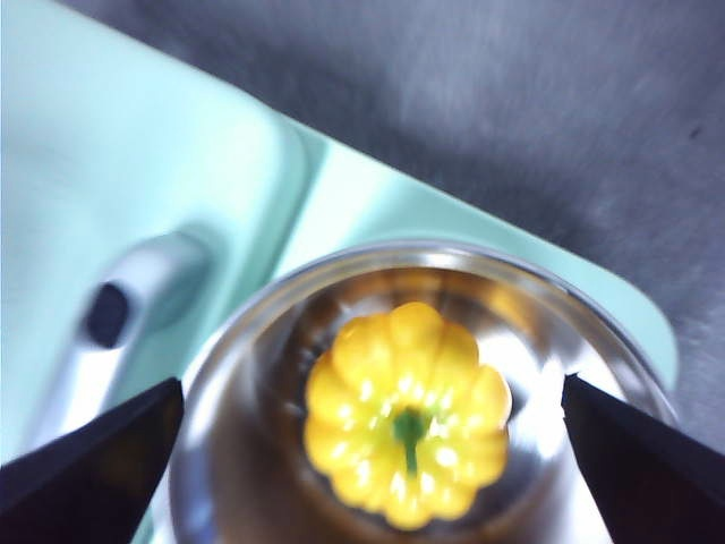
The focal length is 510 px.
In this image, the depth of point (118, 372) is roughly 17 centimeters.
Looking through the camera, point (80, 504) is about 9 centimeters away.
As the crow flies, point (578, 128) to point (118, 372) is 24 centimeters.
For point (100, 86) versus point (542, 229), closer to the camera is point (100, 86).
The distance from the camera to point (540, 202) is 27 centimeters.
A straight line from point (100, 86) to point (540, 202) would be 21 centimeters long.
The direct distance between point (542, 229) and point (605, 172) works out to 4 centimeters.
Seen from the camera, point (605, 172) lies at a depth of 27 centimeters.
